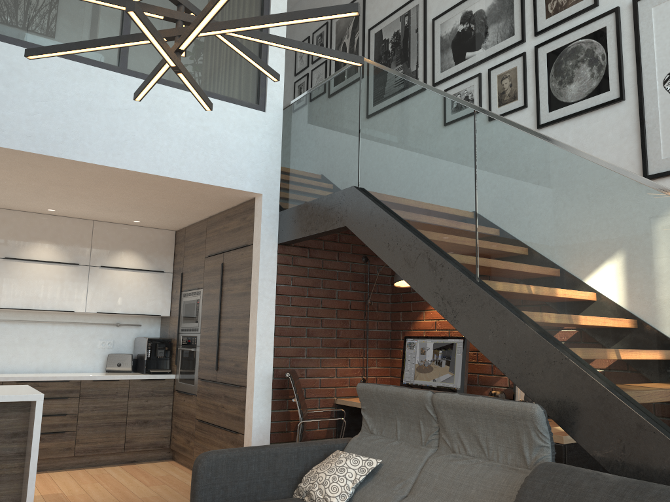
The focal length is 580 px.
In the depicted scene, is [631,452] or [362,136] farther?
[362,136]

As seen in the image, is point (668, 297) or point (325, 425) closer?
point (668, 297)

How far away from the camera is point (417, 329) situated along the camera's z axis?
16.5ft

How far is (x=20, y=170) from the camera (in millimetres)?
4213

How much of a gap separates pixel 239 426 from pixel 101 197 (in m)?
2.27

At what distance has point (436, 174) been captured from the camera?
10.9 ft

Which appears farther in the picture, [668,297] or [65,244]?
[65,244]

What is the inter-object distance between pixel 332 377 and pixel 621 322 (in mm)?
2946

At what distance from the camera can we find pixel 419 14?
5439 mm

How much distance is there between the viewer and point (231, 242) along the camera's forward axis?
514 cm

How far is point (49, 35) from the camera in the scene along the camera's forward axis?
157 inches

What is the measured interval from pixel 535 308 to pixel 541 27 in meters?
2.53

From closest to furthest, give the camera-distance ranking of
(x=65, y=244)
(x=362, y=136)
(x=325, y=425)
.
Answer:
1. (x=362, y=136)
2. (x=325, y=425)
3. (x=65, y=244)

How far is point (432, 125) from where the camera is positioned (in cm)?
341

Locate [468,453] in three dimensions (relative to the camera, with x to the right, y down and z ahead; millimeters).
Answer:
(622, 949, 2710)

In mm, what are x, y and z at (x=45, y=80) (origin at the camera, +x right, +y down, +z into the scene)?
(-1946, -1150, 3900)

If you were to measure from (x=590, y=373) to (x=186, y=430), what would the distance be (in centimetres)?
420

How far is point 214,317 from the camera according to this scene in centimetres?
529

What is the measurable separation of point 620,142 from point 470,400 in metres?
2.05

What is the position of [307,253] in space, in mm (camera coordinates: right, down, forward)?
(-235, 25, 4908)

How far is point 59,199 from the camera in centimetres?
507

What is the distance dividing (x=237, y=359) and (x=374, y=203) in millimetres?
1920

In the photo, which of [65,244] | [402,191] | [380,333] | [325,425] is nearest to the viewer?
[402,191]
